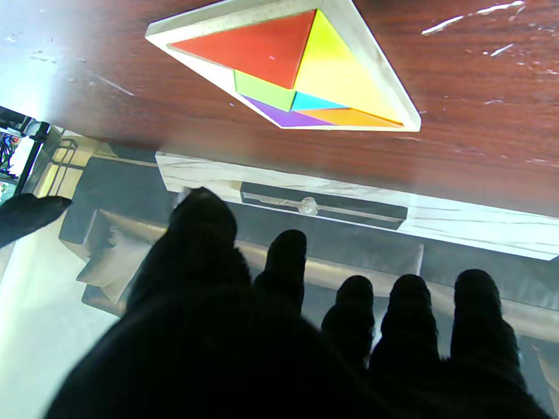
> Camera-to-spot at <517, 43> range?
about 14.9 cm
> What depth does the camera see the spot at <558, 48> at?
about 14.3 cm
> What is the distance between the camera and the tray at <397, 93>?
about 22.2 cm
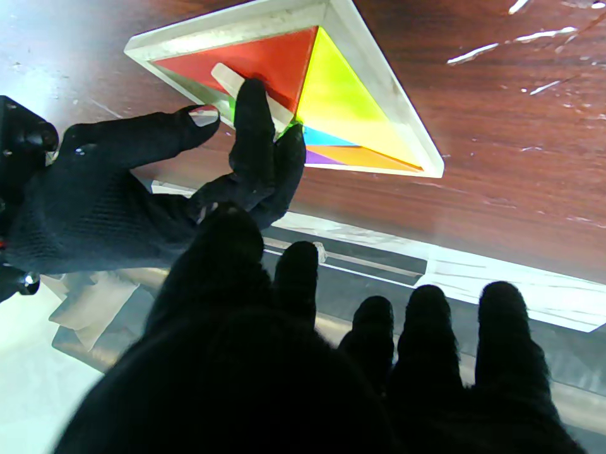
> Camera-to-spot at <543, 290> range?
about 45.7 cm
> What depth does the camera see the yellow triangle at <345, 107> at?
about 19.5 cm
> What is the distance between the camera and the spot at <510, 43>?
about 12.7 cm
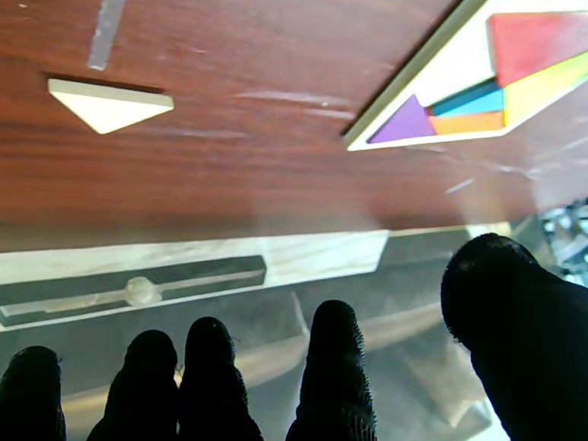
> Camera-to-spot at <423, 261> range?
about 91.5 cm
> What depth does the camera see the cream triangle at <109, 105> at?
about 21.7 cm
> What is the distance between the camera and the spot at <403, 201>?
about 65.1 cm
